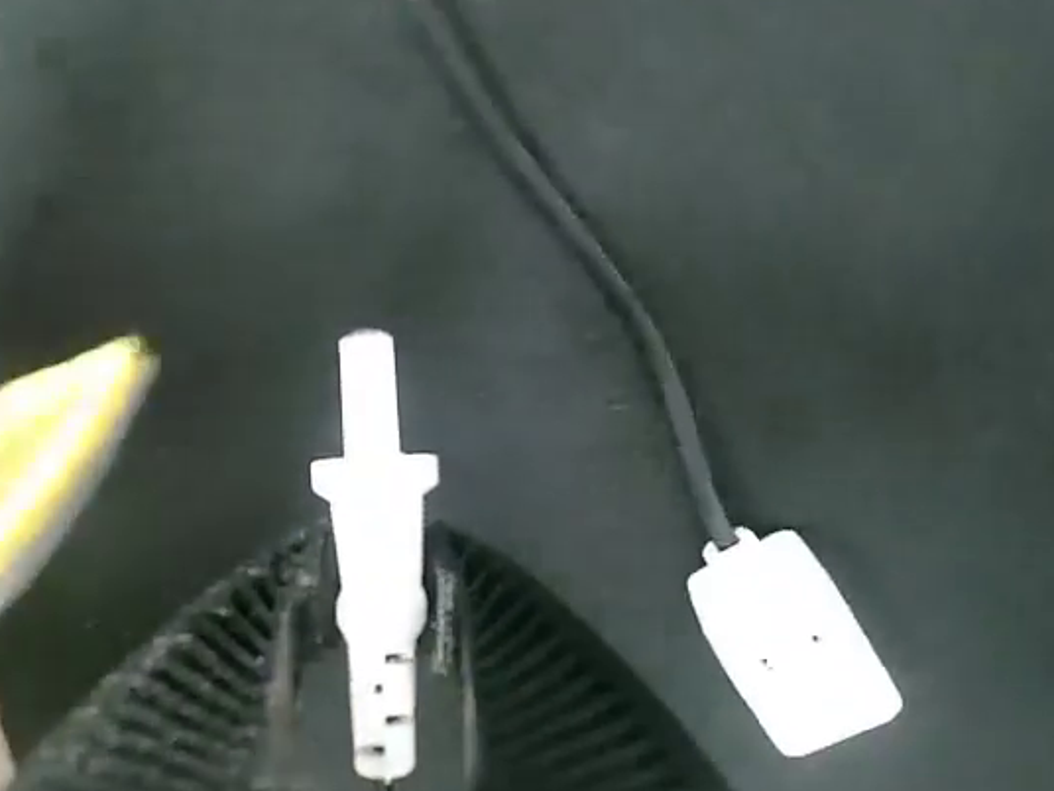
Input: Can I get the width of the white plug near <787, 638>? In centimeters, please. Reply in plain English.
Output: The span of the white plug near <787, 638> from edge to edge is 3.0 centimeters.
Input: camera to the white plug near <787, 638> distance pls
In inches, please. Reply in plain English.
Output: From the viewpoint of this photo, the white plug near <787, 638> is 7.7 inches away.
